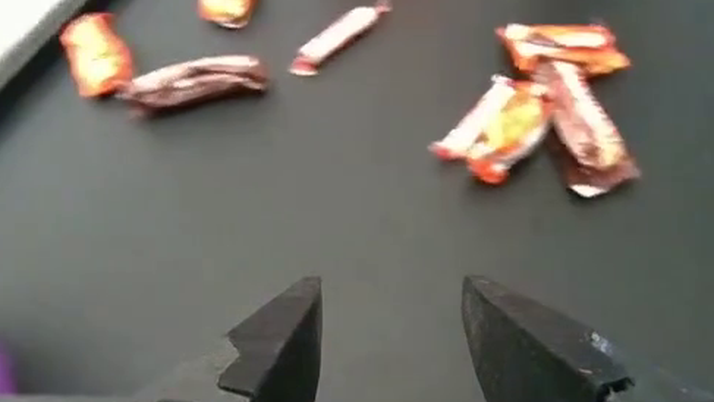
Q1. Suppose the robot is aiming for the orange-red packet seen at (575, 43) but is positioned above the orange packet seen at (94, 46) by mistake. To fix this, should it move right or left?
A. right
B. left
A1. A. right

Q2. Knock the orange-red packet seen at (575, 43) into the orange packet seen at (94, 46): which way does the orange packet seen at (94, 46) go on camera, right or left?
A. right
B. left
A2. B. left

